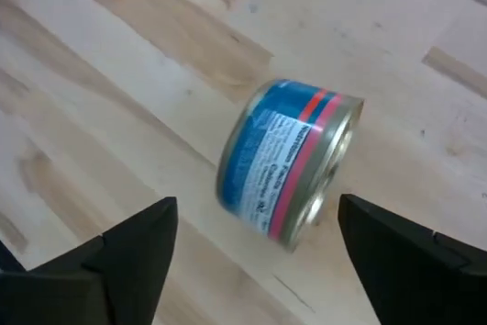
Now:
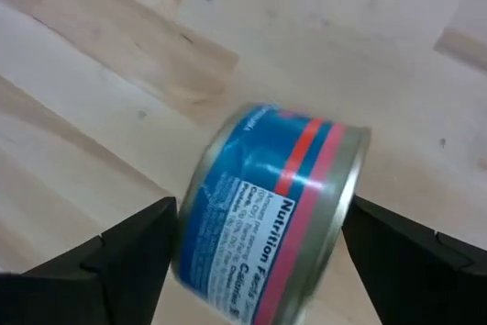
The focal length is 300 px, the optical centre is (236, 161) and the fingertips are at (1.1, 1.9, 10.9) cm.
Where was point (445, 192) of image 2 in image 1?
[422, 170]
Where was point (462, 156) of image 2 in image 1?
[437, 144]
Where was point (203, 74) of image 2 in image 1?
[243, 65]
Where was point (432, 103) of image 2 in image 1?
[417, 102]
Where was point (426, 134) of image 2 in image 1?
[411, 125]
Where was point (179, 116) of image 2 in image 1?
[219, 95]
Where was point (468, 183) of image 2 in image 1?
[440, 164]
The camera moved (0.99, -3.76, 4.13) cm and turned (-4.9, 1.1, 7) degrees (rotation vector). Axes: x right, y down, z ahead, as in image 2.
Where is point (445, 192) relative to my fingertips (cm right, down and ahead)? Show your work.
Same point in image 1: (422, 170)
Lens distortion: small
With the camera's turn undone = (422, 170) rotated by (4.9, -1.1, -7) degrees = (413, 122)
Parallax in y = 122 - 192 = -70 px
Pixels from centre = 122 - 161 = -39 px
Depth = (focal length · move down - pixels from centre · move ahead) / parallax = (300 · (-3.76) - (-39) · 4.13) / (-70) = (-1128 - (-161.07)) / (-70) = -966.93 / (-70) = 13.8 cm
Right of the camera = (x - centre x) · depth / focal length = (445 - 236) · 13.8 / 300 = 9.6 cm
Down from the camera = (y - centre y) · depth / focal length = (192 - 161) · 13.8 / 300 = 1.4 cm
From the fingertips = (right, down, depth) - fingertips = (9.6, 1.4, 13.8) - (1.1, 1.9, 10.9) = (8.5, -0.5, 2.9) cm
Would closing now pinch that exact spot? no
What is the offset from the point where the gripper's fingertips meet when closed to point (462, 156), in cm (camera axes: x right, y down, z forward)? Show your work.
Same point in image 1: (437, 144)
Lens distortion: small
With the camera's turn undone = (437, 144) rotated by (4.9, -1.1, -7) degrees = (426, 94)
Parallax in y = 94 - 156 = -62 px
Pixels from centre = 94 - 161 = -67 px
Depth = (focal length · move down - pixels from centre · move ahead) / parallax = (300 · (-3.76) - (-67) · 4.13) / (-62) = (-1128 - (-276.71)) / (-62) = -851.29 / (-62) = 13.7 cm
Right of the camera ≈ 10.5 cm
Down from the camera ≈ -0.2 cm
From the fingertips = (right, down, depth) - fingertips = (10.5, -0.2, 13.7) - (1.1, 1.9, 10.9) = (9.4, -2.1, 2.8) cm
Would closing now pinch that exact spot? no
